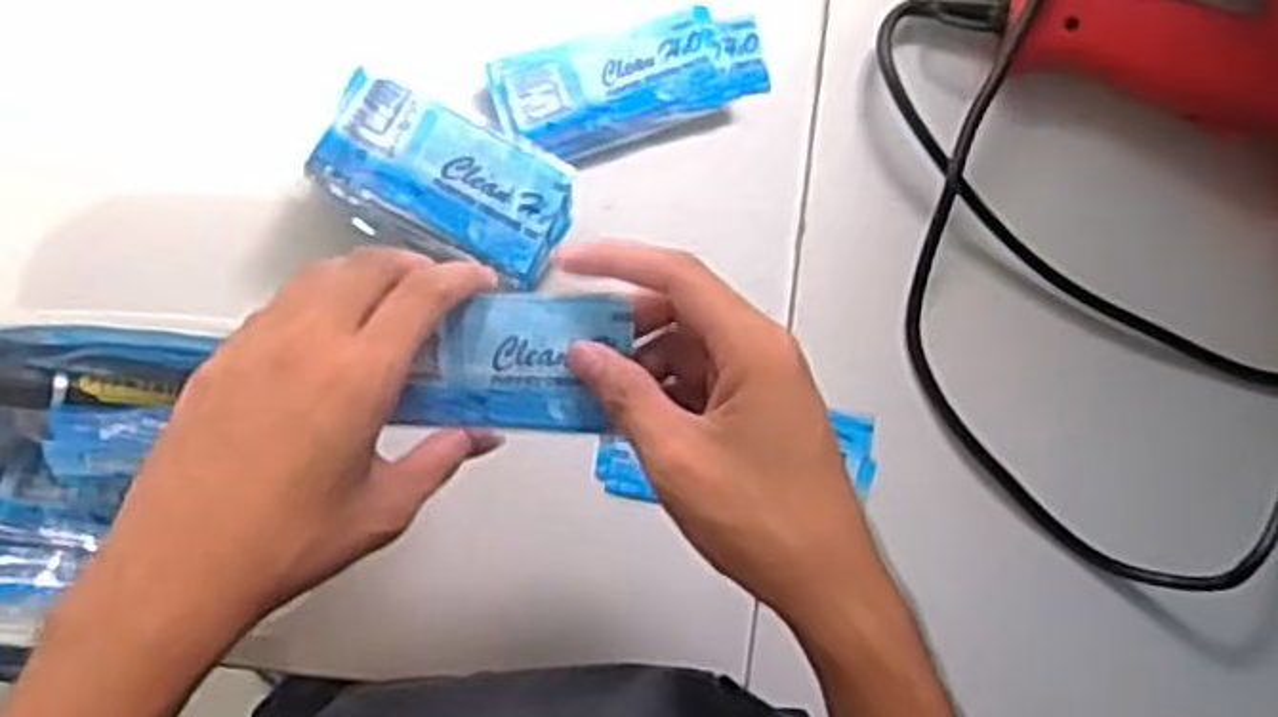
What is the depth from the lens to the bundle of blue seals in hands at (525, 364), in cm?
44.5
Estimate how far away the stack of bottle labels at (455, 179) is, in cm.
53.2
